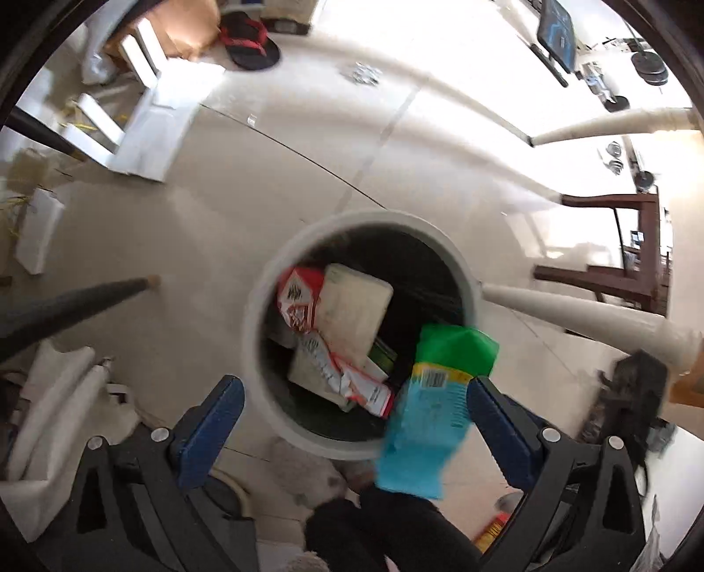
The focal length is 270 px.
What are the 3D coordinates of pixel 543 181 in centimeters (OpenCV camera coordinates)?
(69.5, -42.2, 74.6)

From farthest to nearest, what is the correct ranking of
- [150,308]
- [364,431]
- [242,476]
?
[242,476] → [150,308] → [364,431]

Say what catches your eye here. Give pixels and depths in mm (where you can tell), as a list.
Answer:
- white bin (260,308): 230 mm
- sandal (248,39)

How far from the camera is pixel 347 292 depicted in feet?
0.97

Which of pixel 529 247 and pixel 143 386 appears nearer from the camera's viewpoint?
pixel 143 386

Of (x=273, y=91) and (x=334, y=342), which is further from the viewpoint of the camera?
(x=273, y=91)

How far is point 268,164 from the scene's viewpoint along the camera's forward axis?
0.45m

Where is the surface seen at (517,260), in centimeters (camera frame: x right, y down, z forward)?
(50.1, -11.2, 71.6)

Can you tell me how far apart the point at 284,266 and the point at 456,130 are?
0.65m

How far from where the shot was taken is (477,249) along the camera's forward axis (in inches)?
25.49

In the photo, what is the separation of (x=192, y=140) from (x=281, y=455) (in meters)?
0.66

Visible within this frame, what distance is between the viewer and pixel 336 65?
45.9 centimetres

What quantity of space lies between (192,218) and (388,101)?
1.646ft

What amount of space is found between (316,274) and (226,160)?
330 millimetres

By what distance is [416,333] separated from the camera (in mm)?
350

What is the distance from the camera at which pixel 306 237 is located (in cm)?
23.8

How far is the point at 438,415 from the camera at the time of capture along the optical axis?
9.02 inches

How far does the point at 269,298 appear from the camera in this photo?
23.9cm
